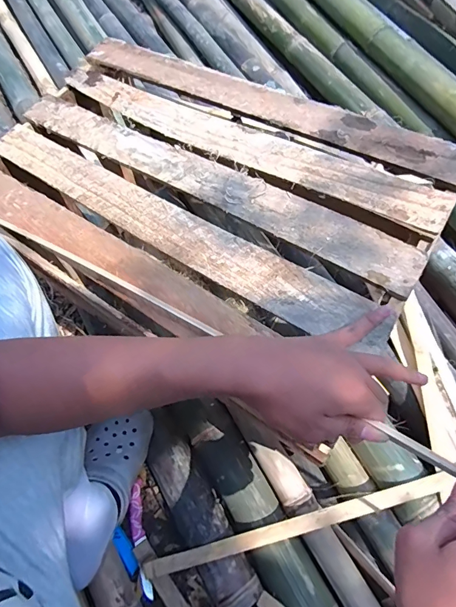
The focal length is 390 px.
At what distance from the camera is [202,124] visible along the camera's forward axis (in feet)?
1.76

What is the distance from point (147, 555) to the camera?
0.69m

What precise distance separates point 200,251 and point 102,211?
0.484 ft

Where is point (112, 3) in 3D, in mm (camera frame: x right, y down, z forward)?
(-418, -1086, 1387)

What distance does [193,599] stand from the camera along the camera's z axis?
666 millimetres

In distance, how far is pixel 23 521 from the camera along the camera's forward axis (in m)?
0.43

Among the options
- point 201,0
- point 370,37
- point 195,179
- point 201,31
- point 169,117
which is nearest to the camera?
point 195,179

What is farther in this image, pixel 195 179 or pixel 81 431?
pixel 81 431

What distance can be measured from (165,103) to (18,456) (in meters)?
0.49

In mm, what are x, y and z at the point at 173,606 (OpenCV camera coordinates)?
(-87, 487, 651)

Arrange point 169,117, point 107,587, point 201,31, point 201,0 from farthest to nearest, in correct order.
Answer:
point 201,0 → point 201,31 → point 107,587 → point 169,117

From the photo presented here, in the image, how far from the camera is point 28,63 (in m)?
1.37

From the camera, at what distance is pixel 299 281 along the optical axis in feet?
1.37

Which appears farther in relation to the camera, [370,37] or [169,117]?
[370,37]

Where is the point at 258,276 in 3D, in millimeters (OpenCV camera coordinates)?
(34, -30, 427)

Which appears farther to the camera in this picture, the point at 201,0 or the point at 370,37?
the point at 201,0

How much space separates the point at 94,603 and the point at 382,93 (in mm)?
1319

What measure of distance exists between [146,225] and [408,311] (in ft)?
1.79

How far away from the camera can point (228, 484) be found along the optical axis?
2.258 ft

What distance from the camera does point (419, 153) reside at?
1.490ft

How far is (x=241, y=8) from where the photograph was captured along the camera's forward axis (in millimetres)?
1519

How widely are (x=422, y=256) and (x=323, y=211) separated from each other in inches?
4.57

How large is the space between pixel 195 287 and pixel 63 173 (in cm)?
27.4
